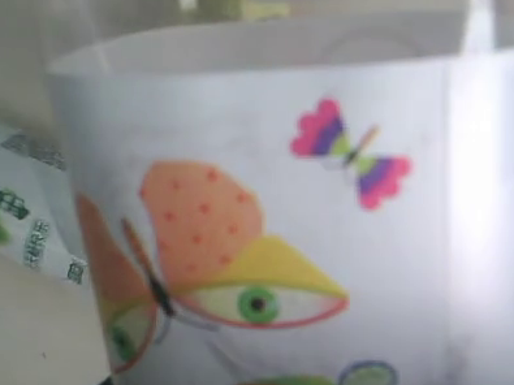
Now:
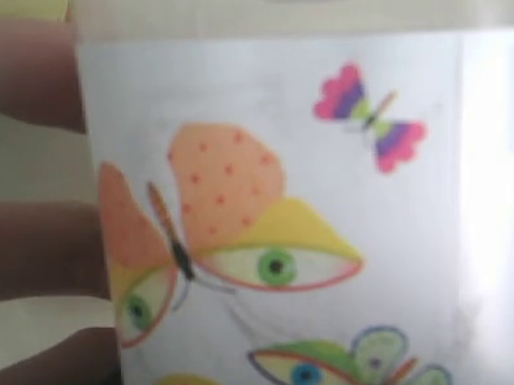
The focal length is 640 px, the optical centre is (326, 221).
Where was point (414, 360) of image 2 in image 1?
moved
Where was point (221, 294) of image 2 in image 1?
moved
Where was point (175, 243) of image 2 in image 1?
moved
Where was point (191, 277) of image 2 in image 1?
moved
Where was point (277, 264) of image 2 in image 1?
moved
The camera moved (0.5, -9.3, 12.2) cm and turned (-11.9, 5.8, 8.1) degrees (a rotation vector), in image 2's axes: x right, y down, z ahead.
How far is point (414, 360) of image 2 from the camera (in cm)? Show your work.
In image 1: it moved, so can't triangulate
Estimated depth ≈ 7.6 cm
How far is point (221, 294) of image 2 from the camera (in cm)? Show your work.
In image 1: it moved, so can't triangulate
Estimated depth ≈ 7.4 cm
